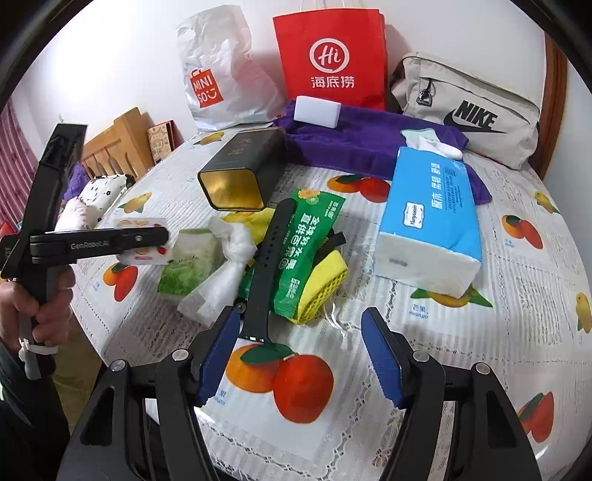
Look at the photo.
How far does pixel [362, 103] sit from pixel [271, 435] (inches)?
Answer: 22.1
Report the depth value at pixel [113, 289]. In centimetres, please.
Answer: 22.1
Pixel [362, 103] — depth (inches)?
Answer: 16.2
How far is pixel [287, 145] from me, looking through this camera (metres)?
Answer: 0.311
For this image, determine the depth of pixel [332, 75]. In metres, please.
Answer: 0.380
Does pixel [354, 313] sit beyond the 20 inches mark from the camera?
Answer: No
